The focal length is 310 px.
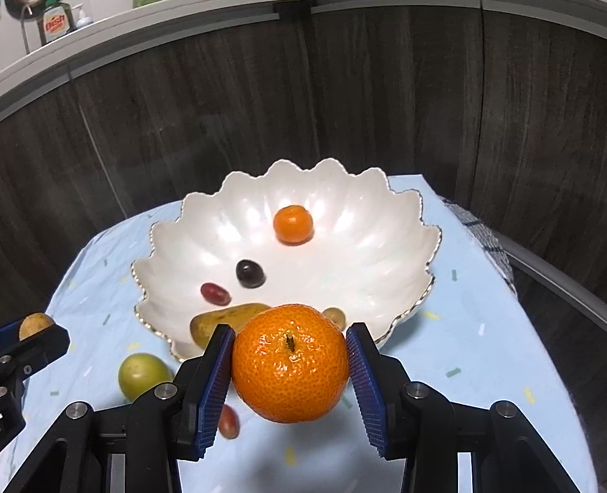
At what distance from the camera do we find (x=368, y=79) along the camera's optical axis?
46.6 cm

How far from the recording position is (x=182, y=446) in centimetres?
6.0

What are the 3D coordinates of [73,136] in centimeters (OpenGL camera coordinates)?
(-37.1, 18.2, -38.3)

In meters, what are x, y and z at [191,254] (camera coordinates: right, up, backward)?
(-0.125, -0.009, -0.334)

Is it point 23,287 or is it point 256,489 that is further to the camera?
point 23,287

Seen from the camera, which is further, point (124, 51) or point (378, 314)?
point (124, 51)

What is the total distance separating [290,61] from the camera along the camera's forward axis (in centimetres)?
54.7

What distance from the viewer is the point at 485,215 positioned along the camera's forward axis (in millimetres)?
404

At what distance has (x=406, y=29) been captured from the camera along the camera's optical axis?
13.71 inches

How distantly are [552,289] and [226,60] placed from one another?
25.38 inches

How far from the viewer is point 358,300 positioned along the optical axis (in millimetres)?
281

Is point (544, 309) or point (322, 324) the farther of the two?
point (544, 309)

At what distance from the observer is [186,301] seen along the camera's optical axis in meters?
0.290

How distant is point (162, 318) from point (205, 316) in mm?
39

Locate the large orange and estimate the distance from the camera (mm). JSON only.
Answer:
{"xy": [289, 363], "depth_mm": 98}

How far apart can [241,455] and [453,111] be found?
0.459m

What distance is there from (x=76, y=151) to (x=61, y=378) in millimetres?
360

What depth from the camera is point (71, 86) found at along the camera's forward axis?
0.342 m
